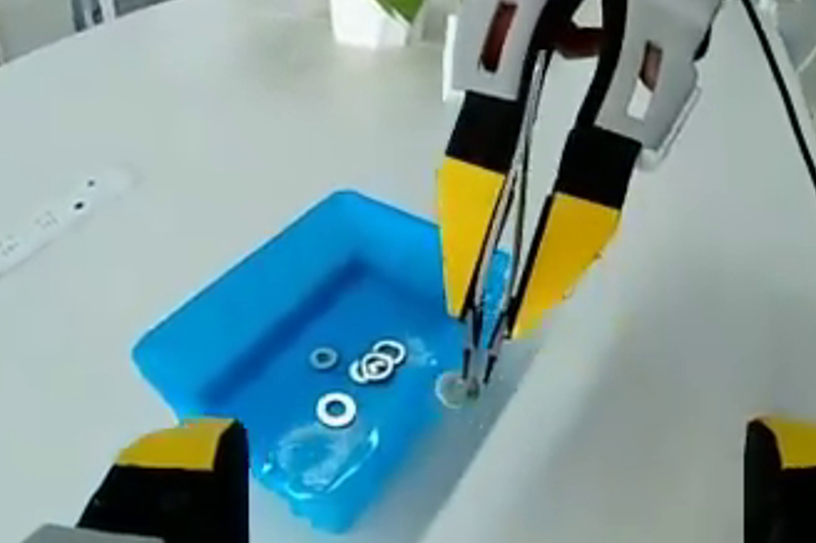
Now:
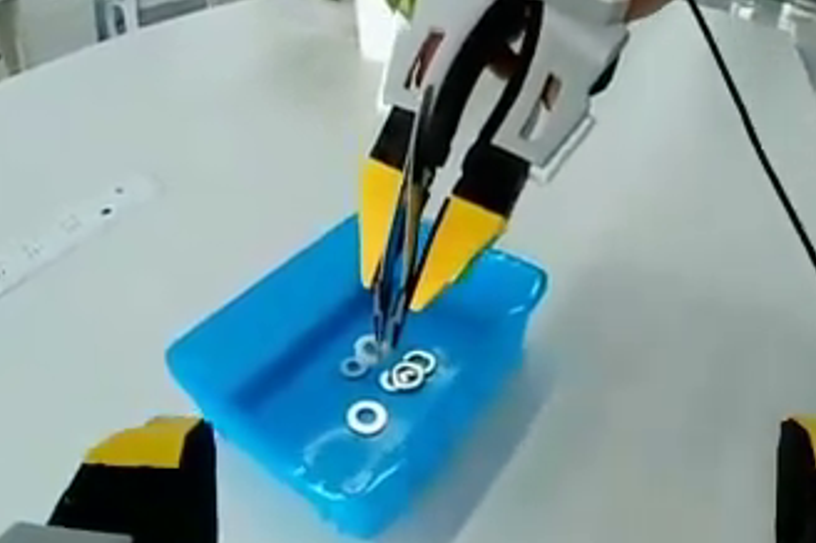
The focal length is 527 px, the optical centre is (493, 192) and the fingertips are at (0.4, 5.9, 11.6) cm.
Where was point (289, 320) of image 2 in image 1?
[257, 311]
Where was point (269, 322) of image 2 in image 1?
[237, 315]
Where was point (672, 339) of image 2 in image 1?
[655, 327]
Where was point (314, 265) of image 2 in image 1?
[282, 254]
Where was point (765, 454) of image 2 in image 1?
[737, 450]
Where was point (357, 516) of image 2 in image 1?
[328, 511]
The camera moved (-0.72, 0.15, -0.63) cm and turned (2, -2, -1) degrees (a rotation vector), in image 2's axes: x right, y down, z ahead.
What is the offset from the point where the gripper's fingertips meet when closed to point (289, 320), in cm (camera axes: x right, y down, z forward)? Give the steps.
In image 1: (257, 311)
Lens distortion: too large to triangulate
Estimated depth ≈ 26.9 cm
Right of the camera ≈ -11.2 cm
Down from the camera ≈ 7.0 cm
From the fingertips = (right, down, depth) - fingertips = (-11.2, 7.0, 26.9) - (0.4, 5.9, 11.6) = (-11.6, 1.1, 15.3) cm
If I closed now, would that point be between the fingertips? no
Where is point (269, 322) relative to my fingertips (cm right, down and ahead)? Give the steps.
In image 1: (237, 315)
Lens distortion: too large to triangulate
Estimated depth ≈ 25.6 cm
Right of the camera ≈ -11.9 cm
Down from the camera ≈ 6.9 cm
From the fingertips = (right, down, depth) - fingertips = (-11.9, 6.9, 25.6) - (0.4, 5.9, 11.6) = (-12.3, 1.0, 14.0) cm
If I closed now, would that point be between the fingertips? no
